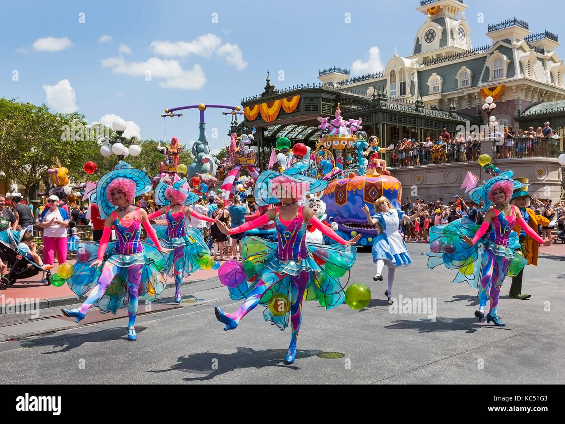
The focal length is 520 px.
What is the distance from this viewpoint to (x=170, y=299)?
911 cm

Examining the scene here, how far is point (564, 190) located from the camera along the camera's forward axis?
2667cm

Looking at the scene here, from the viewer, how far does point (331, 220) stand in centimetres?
1725

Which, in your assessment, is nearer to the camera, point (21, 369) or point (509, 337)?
point (21, 369)

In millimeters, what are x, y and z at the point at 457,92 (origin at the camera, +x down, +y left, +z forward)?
(-8243, -12037, 35797)

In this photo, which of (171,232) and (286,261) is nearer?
(286,261)

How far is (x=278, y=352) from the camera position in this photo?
18.5ft

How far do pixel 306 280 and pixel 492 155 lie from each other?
66.6ft

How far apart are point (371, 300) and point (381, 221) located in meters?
1.37

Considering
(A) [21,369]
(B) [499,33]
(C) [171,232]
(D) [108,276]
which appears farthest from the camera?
(B) [499,33]

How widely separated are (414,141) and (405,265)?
1928cm

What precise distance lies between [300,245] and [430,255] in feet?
9.57

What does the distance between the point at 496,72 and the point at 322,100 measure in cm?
1275

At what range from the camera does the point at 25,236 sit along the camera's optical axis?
36.1 ft

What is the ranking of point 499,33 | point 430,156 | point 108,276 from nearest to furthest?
point 108,276, point 430,156, point 499,33

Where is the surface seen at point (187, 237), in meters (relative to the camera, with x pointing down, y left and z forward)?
(0.42, 1.61, 8.77)

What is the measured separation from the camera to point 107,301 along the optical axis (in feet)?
21.6

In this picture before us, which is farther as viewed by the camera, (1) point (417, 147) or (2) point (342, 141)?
(1) point (417, 147)

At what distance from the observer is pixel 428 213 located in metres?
21.1

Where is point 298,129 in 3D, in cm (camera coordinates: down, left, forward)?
(-585, -110, 3681)

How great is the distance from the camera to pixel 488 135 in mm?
23277

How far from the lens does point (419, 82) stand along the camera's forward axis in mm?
39357

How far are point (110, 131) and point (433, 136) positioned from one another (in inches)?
830
